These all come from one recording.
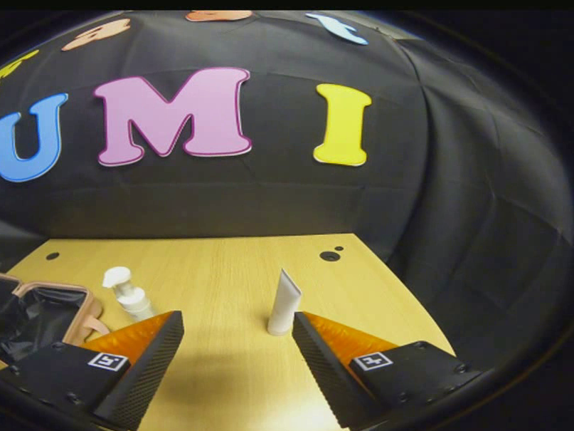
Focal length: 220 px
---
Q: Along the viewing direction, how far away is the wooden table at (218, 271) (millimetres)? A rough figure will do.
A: 452 mm
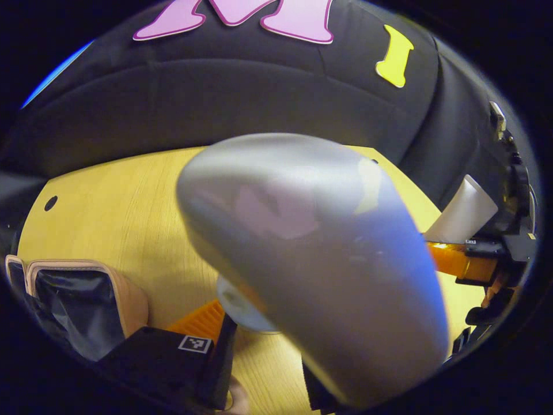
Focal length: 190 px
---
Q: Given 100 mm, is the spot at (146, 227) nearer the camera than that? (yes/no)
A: no
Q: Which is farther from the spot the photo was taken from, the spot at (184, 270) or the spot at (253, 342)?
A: the spot at (184, 270)
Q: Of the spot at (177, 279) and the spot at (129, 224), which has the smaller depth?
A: the spot at (177, 279)
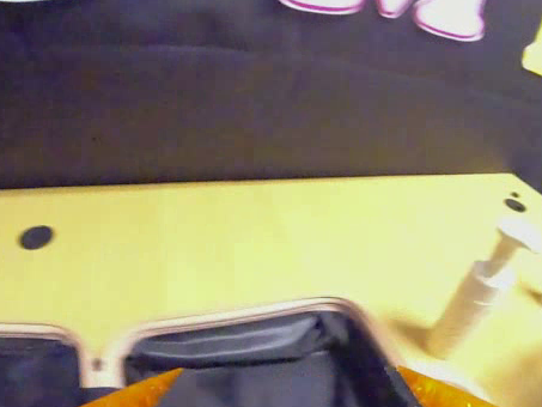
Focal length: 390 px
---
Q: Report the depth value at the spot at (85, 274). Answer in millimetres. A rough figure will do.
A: 412 mm
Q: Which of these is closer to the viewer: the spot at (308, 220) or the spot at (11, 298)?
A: the spot at (11, 298)
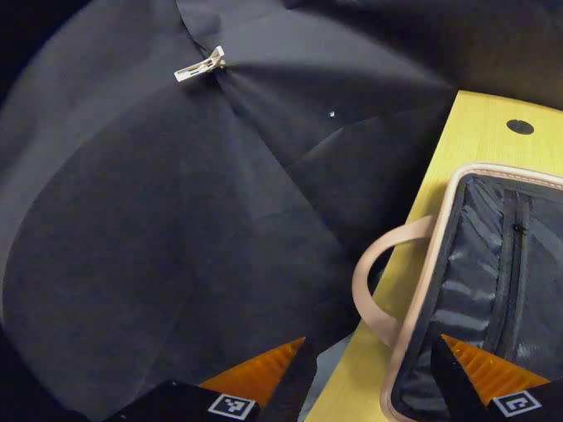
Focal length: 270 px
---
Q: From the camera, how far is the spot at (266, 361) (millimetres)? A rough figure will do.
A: 113 mm
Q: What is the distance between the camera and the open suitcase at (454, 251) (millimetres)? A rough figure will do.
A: 201 mm
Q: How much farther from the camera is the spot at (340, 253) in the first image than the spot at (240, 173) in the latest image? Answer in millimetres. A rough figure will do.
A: 104 mm
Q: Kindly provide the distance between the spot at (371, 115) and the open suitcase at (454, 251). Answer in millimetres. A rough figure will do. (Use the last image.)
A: 449 mm
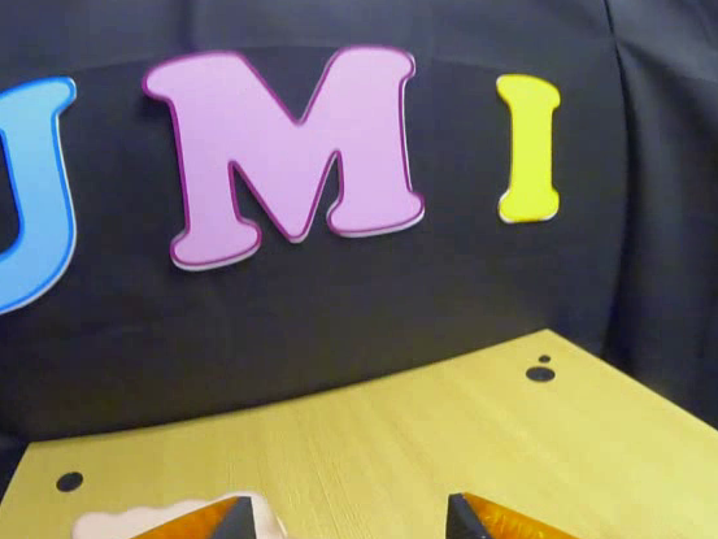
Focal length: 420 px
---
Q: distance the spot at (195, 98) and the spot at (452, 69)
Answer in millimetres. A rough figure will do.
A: 380 mm
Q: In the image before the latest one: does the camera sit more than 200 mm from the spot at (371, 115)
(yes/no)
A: yes
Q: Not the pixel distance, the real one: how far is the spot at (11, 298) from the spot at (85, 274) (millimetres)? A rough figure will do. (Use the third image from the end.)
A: 101 mm
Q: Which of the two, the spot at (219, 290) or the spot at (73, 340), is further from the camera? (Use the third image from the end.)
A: the spot at (219, 290)
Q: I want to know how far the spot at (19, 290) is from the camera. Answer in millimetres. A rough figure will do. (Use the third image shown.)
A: 371 mm
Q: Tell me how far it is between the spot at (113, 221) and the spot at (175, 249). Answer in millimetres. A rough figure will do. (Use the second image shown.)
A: 146 mm
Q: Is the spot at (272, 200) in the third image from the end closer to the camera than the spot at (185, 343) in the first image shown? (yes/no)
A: no
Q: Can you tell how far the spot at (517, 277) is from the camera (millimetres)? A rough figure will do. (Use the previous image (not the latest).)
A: 160 mm
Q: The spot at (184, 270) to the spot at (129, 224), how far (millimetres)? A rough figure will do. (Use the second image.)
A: 137 mm
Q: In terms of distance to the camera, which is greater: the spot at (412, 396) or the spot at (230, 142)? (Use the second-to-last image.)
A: the spot at (230, 142)
